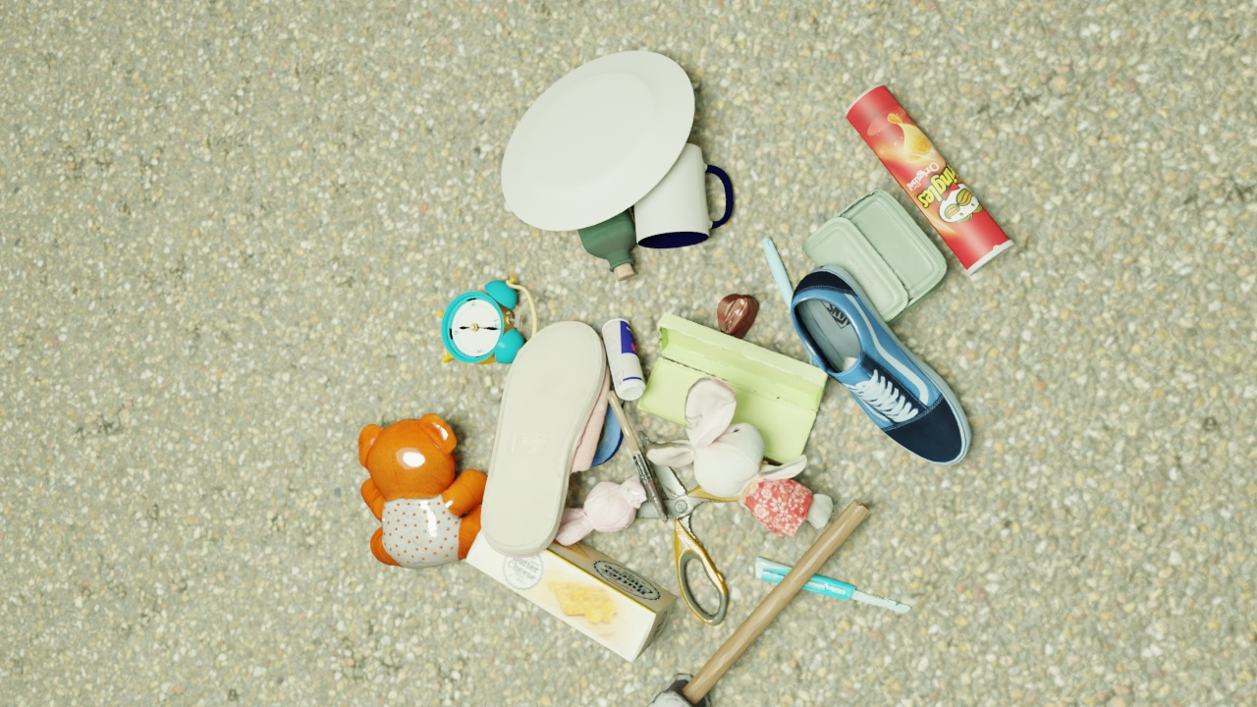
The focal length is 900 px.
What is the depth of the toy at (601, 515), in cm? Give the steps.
Opposite edges: (561, 521), (646, 496)
Actual size parallel to the image plane ≈ 9.6 cm
Apparent size = sqrt((646 - 561)^2 + (521 - 496)^2) = 89 px
Depth = focal length * actual size / apparent size = 900 * 9.6 / 89 = 97.1 cm
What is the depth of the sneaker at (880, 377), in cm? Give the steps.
Opposite edges: (799, 281), (959, 461)
Actual size parallel to the image plane ≈ 23.5 cm
Apparent size = sqrt((959 - 799)^2 + (461 - 281)^2) = 241 px
Depth = focal length * actual size / apparent size = 900 * 23.5 / 241 = 87.8 cm
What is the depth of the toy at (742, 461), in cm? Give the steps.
Opposite edges: (685, 400), (826, 524)
Actual size parallel to the image plane ≈ 19.0 cm
Apparent size = sqrt((826 - 685)^2 + (524 - 400)^2) = 188 px
Depth = focal length * actual size / apparent size = 900 * 19.0 / 188 = 91.0 cm
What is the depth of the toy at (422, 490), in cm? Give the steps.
Opposite edges: (424, 415), (424, 568)
Actual size parallel to the image plane ≈ 17.6 cm
Apparent size = 568 - 415 = 153 px
Depth = focal length * actual size / apparent size = 900 * 17.6 / 153 = 103.5 cm
